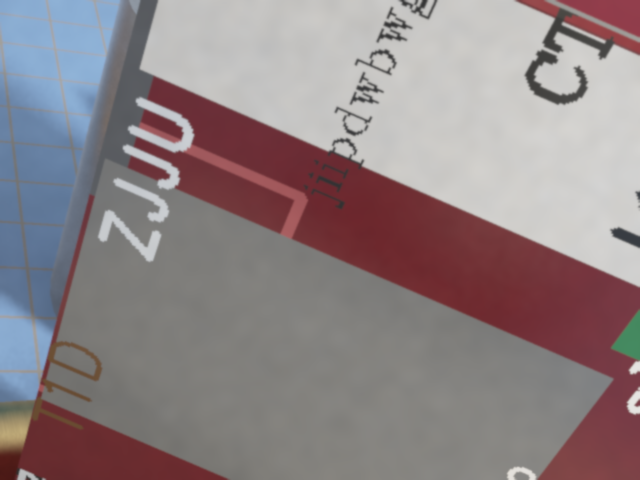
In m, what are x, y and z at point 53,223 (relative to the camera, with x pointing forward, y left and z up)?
(0.350, 0.087, 0.005)

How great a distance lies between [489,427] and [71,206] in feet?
0.597

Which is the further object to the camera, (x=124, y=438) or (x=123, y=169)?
(x=124, y=438)

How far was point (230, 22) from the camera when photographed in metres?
0.128

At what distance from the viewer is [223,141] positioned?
0.453ft

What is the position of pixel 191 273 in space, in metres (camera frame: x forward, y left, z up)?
(0.152, 0.018, -0.005)

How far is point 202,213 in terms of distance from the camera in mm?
146

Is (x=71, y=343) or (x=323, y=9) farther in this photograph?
(x=71, y=343)

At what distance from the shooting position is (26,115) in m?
0.387

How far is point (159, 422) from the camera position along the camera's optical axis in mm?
172

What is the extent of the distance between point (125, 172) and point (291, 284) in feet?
0.090

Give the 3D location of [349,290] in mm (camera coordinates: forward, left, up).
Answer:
(147, -4, -7)

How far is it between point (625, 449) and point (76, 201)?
7.46 inches

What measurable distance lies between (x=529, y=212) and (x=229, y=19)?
44mm

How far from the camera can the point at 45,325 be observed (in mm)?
317

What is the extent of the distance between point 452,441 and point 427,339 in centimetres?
2.0

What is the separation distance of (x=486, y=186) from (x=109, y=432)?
0.261ft

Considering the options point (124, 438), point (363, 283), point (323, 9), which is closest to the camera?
point (323, 9)

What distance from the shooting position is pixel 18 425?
25.6 centimetres

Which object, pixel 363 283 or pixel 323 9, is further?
pixel 363 283

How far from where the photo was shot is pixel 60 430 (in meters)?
0.178

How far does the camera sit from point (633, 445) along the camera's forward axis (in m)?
0.151

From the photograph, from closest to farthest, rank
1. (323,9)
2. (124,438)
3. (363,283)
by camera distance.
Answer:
(323,9), (363,283), (124,438)
